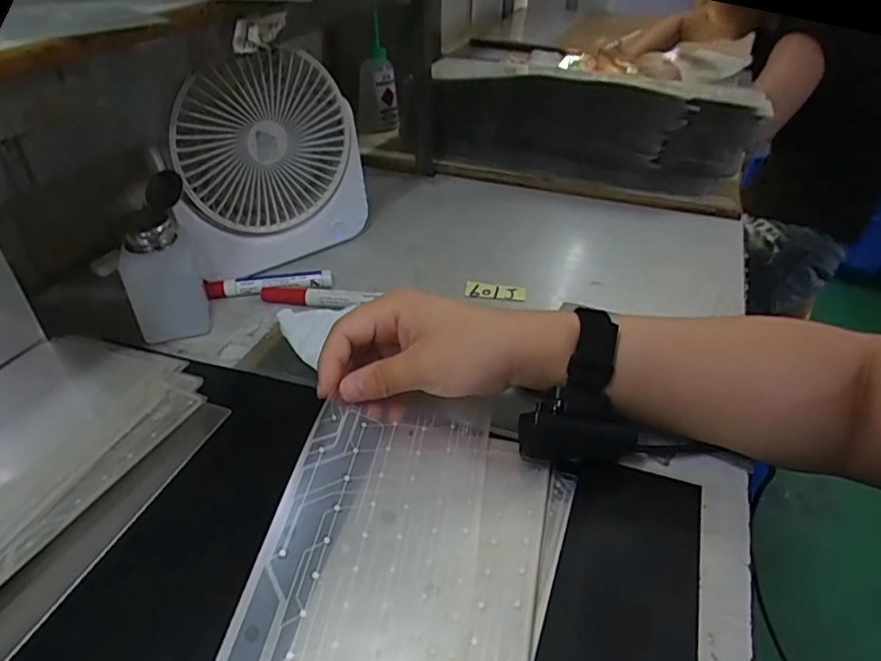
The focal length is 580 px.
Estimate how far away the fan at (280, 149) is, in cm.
53.5
